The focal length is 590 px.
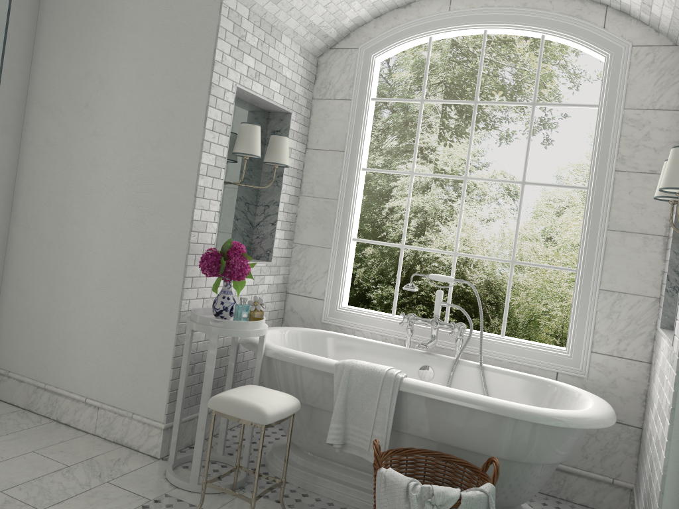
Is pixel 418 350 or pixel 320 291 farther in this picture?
pixel 320 291

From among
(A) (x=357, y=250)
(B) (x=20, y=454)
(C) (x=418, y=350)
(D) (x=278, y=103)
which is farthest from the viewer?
(A) (x=357, y=250)

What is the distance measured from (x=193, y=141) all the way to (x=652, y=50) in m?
2.80

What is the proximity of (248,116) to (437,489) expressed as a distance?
2.74 metres

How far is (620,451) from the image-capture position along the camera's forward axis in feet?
11.4

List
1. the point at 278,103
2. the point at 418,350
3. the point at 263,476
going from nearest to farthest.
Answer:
the point at 263,476 < the point at 418,350 < the point at 278,103

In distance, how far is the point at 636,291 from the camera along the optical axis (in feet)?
11.5

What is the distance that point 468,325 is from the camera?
897cm

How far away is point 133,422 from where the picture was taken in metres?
3.50

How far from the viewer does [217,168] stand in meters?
3.55

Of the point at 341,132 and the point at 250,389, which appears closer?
the point at 250,389

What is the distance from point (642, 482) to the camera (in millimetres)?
3036

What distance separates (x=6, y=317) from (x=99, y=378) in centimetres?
93

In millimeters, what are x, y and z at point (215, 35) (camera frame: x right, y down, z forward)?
(-722, -1129, 3410)

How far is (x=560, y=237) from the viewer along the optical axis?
849 centimetres

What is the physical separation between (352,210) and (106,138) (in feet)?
5.68

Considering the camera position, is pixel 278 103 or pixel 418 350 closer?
pixel 418 350

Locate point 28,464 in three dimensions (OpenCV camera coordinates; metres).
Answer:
(-1.65, 1.25, 3.12)

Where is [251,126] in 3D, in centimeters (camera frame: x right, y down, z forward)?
(-55, -65, 369)

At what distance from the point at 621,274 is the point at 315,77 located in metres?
2.55

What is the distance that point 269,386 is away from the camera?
3413 millimetres

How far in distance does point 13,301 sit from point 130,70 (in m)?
1.77

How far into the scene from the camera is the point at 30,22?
4018 millimetres
